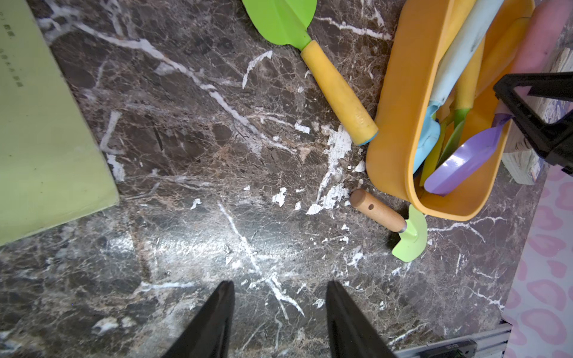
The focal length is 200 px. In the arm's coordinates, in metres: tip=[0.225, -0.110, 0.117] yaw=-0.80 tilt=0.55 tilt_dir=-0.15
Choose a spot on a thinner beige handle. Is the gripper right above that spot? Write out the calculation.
Thinner beige handle: at (369, 205)
Spot straight below the gripper: (230, 219)
Error right in the image: about 0.150 m
Error up in the image: about 0.001 m
Image right, in the arm's axes = (cos(yaw), sin(yaw)) = (cos(-0.80), sin(-0.80)) = (0.697, -0.717)
Image up, in the arm's axes = (-sin(yaw), cos(yaw)) = (0.717, 0.697)
Move = error right * image right + error up * image up = 0.150 * (0.697, -0.717) + 0.001 * (0.717, 0.697) = (0.105, -0.107) m
New position = tip + move = (0.225, -0.110) + (0.105, -0.107) = (0.330, -0.217) m
Distance to move = sqrt(0.105^2 + (-0.107)^2) = 0.150 m
Lined up (within 0.02 m)? 0.150 >= 0.02, so no
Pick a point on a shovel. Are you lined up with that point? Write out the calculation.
Shovel: at (410, 229)
Spot straight below the gripper: (230, 219)
Error right in the image: about 0.241 m
Error up in the image: about -0.043 m
Image right, in the arm's axes = (cos(yaw), sin(yaw)) = (cos(-0.80), sin(-0.80)) = (0.697, -0.717)
Image up, in the arm's axes = (-sin(yaw), cos(yaw)) = (0.717, 0.697)
Move = error right * image right + error up * image up = 0.241 * (0.697, -0.717) + (-0.043) * (0.717, 0.697) = (0.137, -0.203) m
New position = tip + move = (0.225, -0.110) + (0.137, -0.203) = (0.362, -0.313) m
Distance to move = sqrt(0.137^2 + (-0.203)^2) = 0.245 m
Lined up (within 0.02 m)? 0.245 >= 0.02, so no
